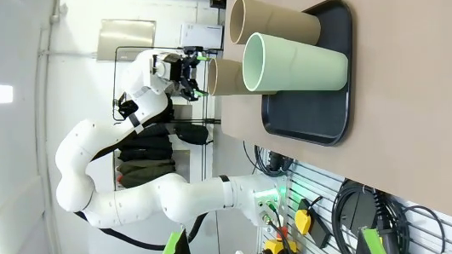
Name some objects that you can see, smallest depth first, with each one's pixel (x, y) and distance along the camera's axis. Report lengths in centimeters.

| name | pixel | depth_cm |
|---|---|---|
| light green cup | [270, 63] | 41.4 |
| brown cup | [225, 77] | 63.8 |

